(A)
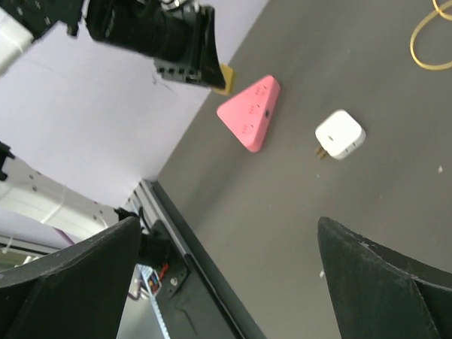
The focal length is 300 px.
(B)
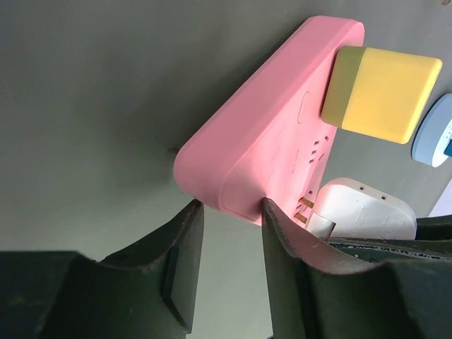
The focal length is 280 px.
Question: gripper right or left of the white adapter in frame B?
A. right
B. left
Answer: B

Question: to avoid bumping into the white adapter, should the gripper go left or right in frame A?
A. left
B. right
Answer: A

